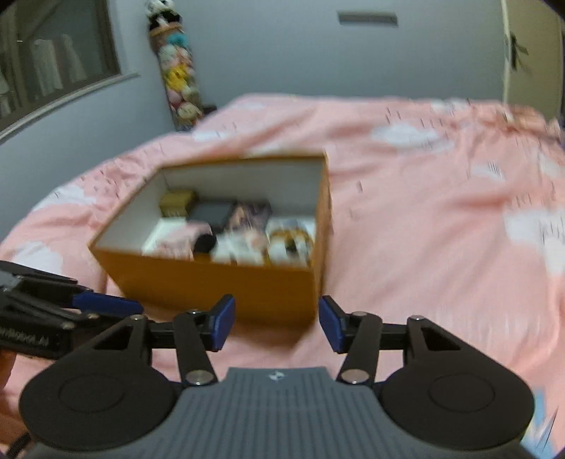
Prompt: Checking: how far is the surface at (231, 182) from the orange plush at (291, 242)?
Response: 17.6 cm

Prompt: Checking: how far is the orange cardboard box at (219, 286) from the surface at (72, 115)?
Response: 160.5 cm

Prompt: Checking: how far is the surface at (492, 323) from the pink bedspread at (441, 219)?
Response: 17.1 cm

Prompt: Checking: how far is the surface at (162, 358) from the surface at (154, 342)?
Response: 23.6 cm

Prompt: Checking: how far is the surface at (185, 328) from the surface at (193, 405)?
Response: 4.3 cm

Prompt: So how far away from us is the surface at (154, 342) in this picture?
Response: 8.4 cm

